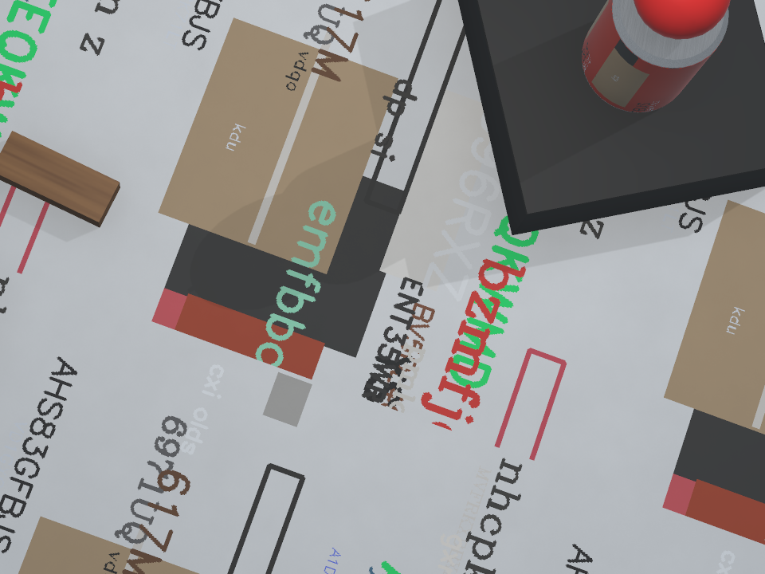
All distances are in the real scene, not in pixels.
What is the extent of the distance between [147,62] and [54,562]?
0.346 metres

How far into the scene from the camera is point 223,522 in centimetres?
138.9

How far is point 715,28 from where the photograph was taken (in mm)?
1304

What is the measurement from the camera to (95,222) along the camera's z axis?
140.7 centimetres

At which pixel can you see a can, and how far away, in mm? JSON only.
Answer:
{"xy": [641, 58], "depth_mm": 1300}

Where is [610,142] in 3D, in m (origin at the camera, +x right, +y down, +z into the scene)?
(0.152, -0.096, 1.399)

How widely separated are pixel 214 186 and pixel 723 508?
409 mm

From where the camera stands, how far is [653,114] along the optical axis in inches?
55.35

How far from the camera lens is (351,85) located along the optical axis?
1.455 meters

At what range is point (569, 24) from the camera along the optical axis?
55.60 inches

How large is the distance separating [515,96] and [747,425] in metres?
0.276

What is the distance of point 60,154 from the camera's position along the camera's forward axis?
4.623ft

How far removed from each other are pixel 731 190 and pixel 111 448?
0.461 meters

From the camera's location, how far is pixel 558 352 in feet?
4.700

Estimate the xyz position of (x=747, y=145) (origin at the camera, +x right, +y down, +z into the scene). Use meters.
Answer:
(0.245, -0.095, 1.408)
